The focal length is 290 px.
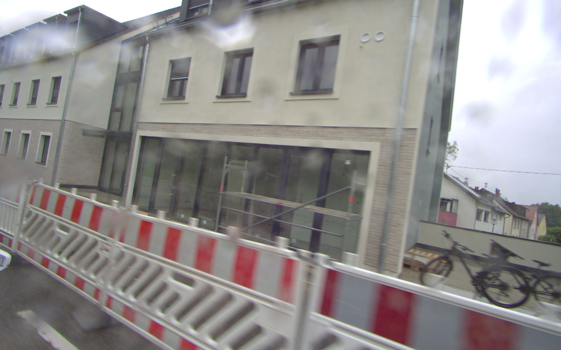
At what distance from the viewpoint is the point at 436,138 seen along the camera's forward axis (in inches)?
532

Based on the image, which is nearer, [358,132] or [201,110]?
[358,132]

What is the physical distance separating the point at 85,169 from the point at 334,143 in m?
13.1

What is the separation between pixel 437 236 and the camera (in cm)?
1143

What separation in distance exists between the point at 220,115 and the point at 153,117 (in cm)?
317

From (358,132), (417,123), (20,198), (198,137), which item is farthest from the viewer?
(198,137)

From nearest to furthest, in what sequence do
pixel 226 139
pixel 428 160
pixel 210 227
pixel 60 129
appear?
pixel 226 139
pixel 210 227
pixel 428 160
pixel 60 129

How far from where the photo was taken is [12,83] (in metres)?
17.3

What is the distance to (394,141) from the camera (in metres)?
5.79

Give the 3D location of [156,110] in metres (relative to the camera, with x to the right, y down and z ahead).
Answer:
(-4.31, -2.41, 9.90)

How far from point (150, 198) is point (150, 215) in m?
1.35

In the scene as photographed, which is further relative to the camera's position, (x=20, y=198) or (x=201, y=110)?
(x=201, y=110)

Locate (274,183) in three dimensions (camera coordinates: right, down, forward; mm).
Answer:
(-331, 36, 13478)

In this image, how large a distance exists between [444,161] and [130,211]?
15.2 meters

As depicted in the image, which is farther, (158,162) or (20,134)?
(20,134)

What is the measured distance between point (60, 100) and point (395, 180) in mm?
15629

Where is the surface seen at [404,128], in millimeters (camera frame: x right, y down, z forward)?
(2421, -1037, 5699)

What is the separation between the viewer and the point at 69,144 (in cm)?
1328

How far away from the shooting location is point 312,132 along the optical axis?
6.74 m

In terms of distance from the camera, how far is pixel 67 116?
13.2 metres

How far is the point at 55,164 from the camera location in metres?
13.0

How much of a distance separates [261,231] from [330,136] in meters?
4.58

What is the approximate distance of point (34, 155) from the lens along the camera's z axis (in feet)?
47.7
